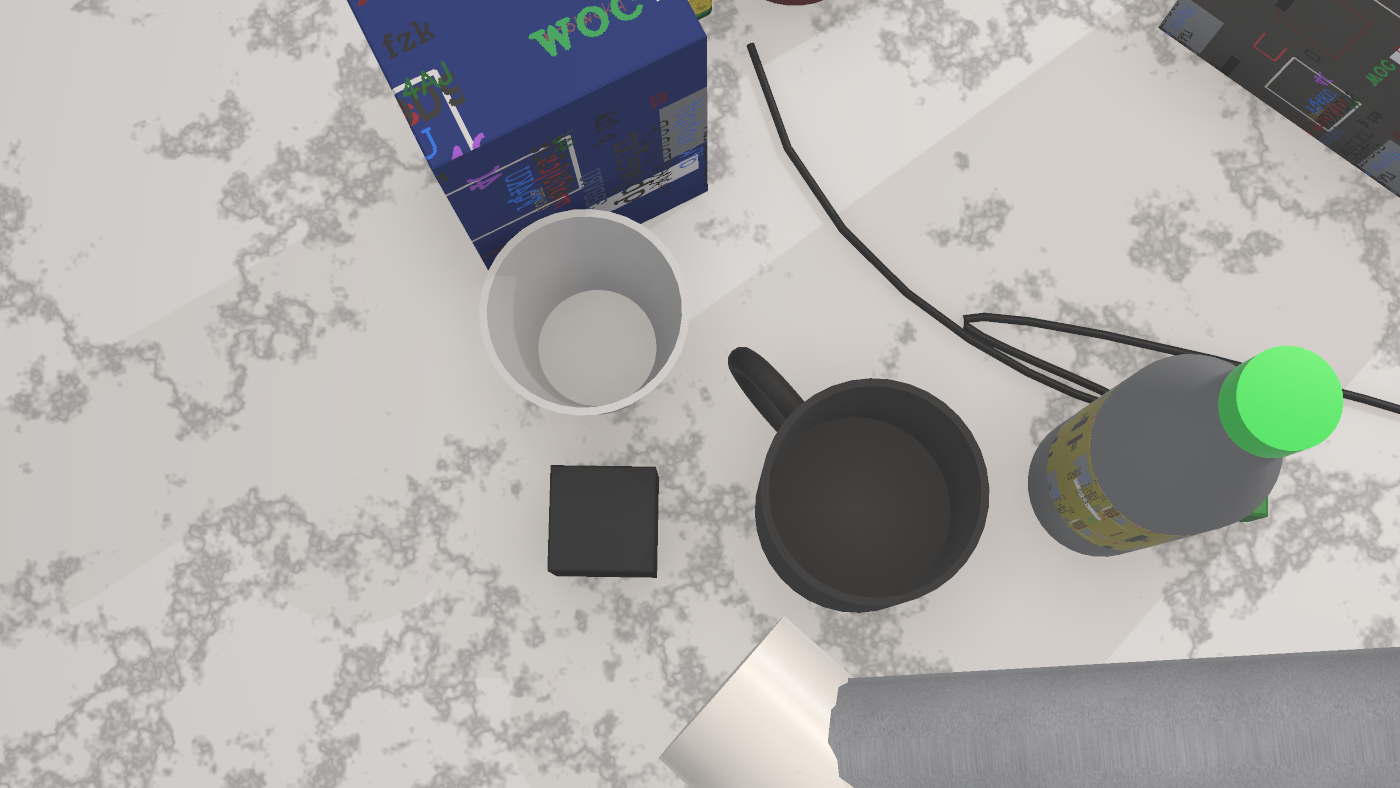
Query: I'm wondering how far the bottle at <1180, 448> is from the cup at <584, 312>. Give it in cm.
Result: 27.5
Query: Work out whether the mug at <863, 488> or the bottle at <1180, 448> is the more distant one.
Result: mug
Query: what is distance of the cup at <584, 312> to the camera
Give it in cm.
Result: 70.3
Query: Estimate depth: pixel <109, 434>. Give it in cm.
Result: 70.0
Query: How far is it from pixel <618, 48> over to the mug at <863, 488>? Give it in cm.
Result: 23.5
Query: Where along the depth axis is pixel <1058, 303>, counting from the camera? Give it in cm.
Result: 70.7
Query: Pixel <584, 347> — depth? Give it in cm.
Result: 70.1
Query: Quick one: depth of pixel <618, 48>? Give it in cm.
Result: 53.7
